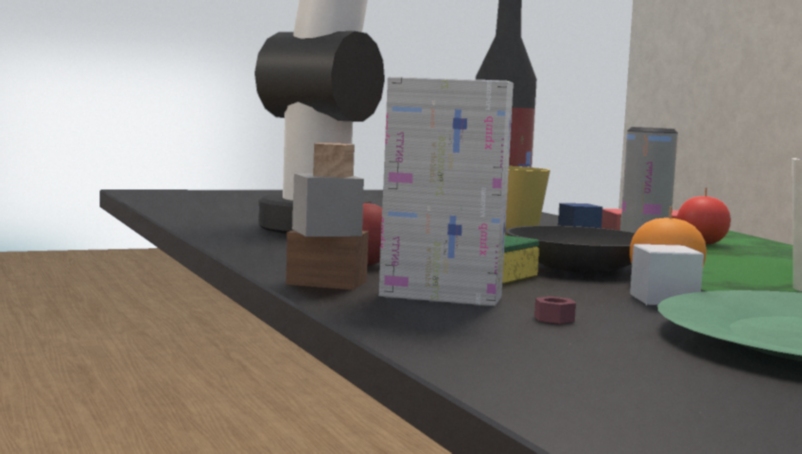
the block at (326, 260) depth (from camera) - 78 cm
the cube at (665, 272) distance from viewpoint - 76 cm
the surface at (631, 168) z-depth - 105 cm
